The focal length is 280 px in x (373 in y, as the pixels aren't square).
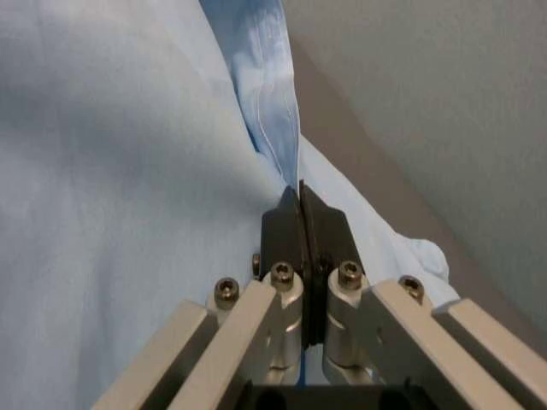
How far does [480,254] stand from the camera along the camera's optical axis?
14.72 inches

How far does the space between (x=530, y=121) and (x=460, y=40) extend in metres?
0.110

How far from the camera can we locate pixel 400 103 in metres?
0.404

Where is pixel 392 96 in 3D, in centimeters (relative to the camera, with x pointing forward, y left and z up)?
(40.8, -18.0, 12.2)

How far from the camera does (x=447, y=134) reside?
0.375 meters

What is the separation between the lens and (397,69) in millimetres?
398

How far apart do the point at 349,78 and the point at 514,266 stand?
0.296 m

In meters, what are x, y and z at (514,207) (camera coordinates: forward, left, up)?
(0.347, -0.308, -0.001)

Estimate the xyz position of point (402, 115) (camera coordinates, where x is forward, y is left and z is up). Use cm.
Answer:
(40.4, -19.3, 10.1)

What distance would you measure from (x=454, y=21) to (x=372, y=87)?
0.115m

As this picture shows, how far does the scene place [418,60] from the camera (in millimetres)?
382

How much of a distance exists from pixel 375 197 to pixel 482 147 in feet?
0.474

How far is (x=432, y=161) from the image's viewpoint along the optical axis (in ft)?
1.278

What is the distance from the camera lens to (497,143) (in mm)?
346

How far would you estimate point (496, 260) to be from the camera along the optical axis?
1.196ft

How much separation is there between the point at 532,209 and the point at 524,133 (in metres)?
0.071

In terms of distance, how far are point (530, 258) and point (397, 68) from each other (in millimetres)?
250

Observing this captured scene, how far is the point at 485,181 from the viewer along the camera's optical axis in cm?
36.0
